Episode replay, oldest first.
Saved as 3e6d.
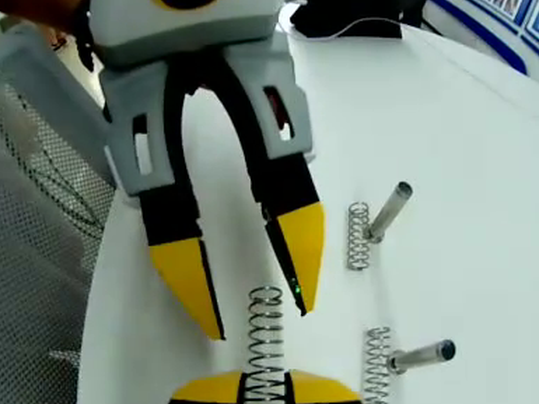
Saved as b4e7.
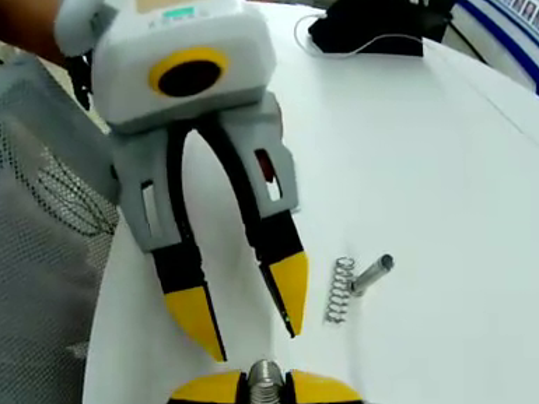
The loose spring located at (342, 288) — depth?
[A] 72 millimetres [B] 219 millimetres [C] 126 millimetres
B
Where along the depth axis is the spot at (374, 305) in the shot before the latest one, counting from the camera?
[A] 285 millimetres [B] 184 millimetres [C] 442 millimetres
B
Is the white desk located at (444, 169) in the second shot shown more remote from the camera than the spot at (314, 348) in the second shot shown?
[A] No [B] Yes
B
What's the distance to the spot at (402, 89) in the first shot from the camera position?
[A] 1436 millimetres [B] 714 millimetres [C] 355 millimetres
C
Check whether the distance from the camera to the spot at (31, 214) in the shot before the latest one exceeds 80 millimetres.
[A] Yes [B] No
A
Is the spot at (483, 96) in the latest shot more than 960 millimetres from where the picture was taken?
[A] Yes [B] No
B
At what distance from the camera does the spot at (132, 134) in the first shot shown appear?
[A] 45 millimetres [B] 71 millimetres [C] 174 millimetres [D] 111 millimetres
D
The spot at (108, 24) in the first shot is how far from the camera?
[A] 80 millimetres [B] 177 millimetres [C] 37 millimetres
A
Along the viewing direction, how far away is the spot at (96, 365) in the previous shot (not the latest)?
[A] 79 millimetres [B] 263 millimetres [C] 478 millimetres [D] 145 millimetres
D
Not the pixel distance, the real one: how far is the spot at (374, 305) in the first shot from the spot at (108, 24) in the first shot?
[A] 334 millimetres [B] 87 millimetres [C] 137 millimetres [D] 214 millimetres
D
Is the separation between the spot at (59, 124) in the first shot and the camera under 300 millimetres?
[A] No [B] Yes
B
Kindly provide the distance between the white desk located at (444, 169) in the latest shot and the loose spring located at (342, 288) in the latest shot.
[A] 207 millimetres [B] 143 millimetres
A
